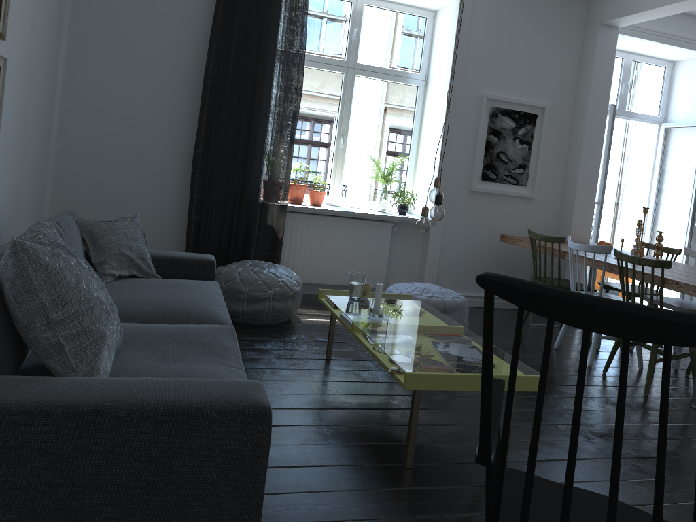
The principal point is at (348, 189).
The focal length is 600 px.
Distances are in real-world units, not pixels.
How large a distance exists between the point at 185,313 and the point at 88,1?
291 centimetres

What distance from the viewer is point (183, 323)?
2.67 meters

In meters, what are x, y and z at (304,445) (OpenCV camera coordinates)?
(-0.18, 1.03, 2.41)

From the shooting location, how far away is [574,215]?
18.4 feet

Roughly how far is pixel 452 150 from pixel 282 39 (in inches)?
70.9

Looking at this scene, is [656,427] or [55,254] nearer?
[55,254]

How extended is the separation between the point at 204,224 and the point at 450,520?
3143mm

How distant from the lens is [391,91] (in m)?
5.73

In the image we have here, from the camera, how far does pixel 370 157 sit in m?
5.54

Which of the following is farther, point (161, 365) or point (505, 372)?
point (505, 372)

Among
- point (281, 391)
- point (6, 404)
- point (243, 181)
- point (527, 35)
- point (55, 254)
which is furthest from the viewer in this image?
point (527, 35)

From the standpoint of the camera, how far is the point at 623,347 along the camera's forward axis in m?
0.80

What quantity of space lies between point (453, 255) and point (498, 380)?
3998 mm

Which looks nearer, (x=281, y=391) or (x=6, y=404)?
(x=6, y=404)

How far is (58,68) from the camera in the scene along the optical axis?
4210 mm

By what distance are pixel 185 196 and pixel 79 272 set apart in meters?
3.06

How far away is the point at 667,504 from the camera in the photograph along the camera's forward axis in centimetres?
230

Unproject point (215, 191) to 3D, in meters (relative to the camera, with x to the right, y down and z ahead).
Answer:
(-1.04, 0.01, 4.70)

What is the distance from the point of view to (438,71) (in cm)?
559

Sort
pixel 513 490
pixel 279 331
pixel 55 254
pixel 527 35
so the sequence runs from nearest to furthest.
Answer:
1. pixel 513 490
2. pixel 55 254
3. pixel 279 331
4. pixel 527 35

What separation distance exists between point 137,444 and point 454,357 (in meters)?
6.64

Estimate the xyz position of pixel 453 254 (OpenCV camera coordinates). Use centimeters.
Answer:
(97, 60, 550)

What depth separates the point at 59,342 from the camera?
1.67 metres
